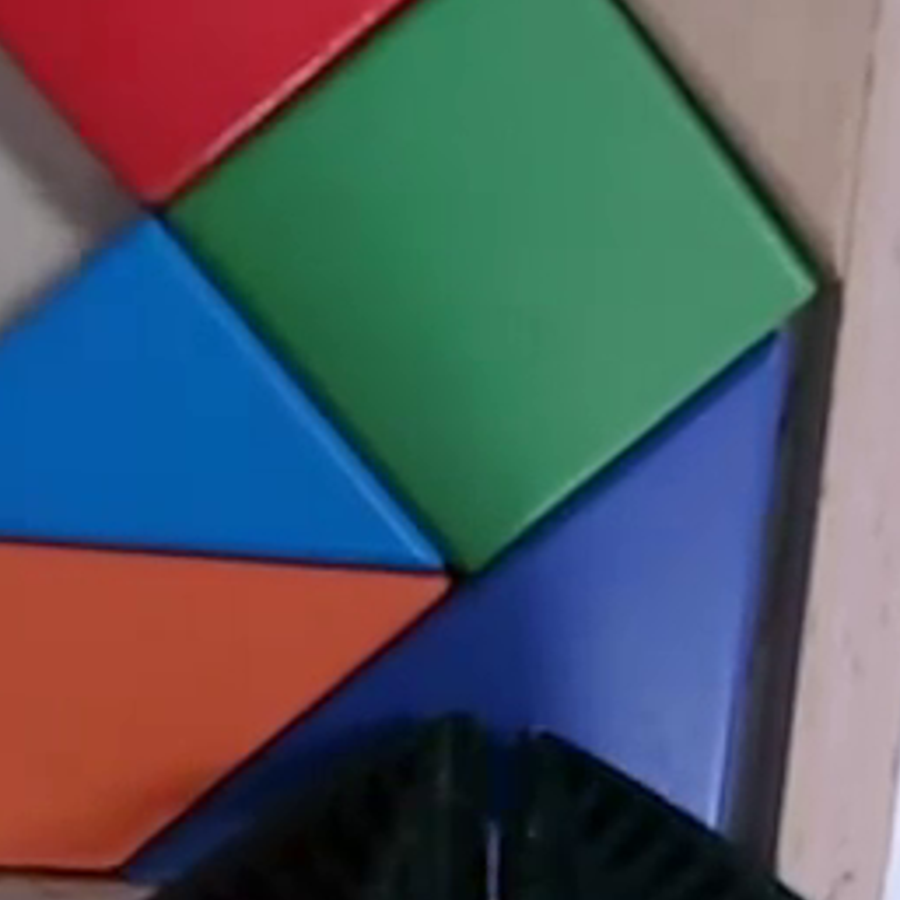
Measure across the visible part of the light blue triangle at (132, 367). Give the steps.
True size ≈ 2.3 cm
Edge pixels: (119, 548), (144, 224)
Size in the image = √((144 − 119)² + (548 − 224)²) = 325 px
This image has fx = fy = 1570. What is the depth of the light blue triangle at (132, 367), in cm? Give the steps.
Distance = focal length × true size / size in the image = 1570 × 2.3 / 325 = 11.1 cm
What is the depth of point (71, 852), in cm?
12.2
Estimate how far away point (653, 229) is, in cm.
11.6
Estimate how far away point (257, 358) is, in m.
0.114
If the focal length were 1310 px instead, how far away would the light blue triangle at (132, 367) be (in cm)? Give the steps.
Distance = focal length × true size / size in the image = 1310 × 2.3 / 325 = 9.3 cm
